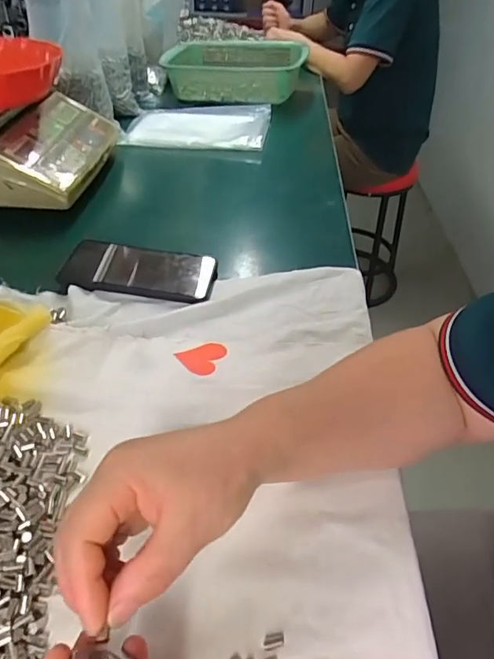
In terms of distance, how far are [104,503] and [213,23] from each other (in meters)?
1.445

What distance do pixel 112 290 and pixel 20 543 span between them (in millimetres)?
271

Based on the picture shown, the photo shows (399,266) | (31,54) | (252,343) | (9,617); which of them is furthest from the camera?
(399,266)

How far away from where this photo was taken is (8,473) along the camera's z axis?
33.8 centimetres

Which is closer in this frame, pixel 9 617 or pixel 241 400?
pixel 9 617

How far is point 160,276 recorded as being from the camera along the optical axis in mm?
520

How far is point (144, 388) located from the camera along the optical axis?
0.408m

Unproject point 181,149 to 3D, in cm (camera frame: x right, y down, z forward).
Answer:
(-11.3, -30.8, 82.8)

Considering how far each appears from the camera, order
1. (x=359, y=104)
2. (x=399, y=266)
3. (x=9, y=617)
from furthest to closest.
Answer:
(x=399, y=266) > (x=359, y=104) > (x=9, y=617)

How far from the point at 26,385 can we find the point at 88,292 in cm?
13.1

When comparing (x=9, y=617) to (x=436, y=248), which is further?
(x=436, y=248)

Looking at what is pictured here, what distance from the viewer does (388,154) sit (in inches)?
54.69

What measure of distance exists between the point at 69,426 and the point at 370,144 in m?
1.253

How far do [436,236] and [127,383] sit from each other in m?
1.677

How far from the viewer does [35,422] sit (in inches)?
15.03

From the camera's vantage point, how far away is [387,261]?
1.803m

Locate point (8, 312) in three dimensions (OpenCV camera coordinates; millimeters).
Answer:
(-216, -16, 436)

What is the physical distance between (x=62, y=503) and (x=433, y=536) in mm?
359

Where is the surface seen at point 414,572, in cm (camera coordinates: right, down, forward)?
(10.5, 15.3, 30.1)

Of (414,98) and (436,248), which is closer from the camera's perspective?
(414,98)

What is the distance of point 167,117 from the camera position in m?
0.896

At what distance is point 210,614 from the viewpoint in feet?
0.920

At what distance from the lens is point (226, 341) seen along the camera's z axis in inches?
17.99
